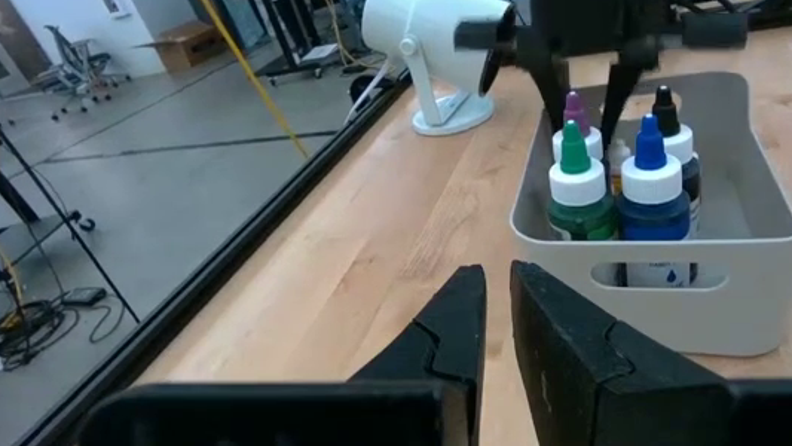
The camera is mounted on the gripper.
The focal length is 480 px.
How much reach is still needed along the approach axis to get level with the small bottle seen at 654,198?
about 12.1 centimetres

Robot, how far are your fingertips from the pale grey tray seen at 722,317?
about 17.8 centimetres

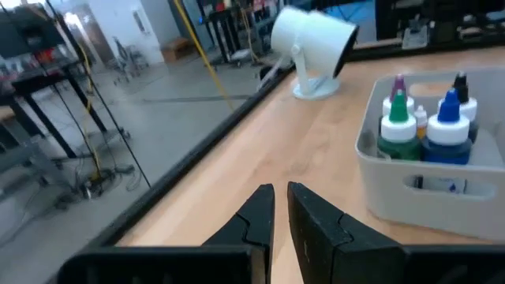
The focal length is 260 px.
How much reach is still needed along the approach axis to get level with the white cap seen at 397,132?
about 11.6 centimetres

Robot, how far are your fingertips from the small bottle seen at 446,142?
about 17.7 centimetres

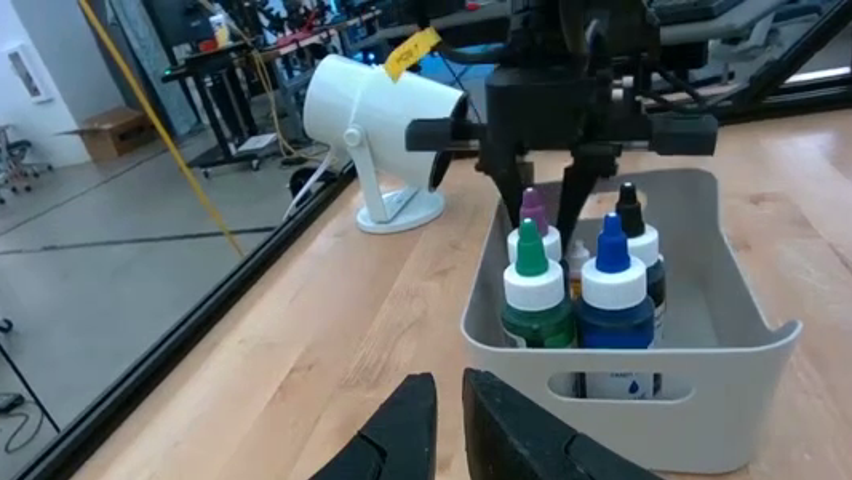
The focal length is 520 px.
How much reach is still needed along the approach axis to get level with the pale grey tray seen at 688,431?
about 10.0 centimetres

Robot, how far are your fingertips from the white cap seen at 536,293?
about 14.4 centimetres

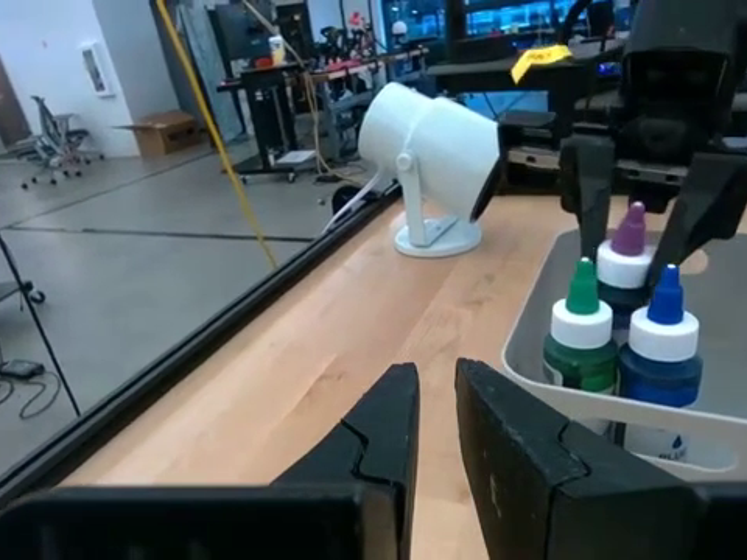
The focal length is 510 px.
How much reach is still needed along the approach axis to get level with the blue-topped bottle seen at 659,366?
about 9.8 centimetres

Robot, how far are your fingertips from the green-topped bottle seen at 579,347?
about 14.5 centimetres

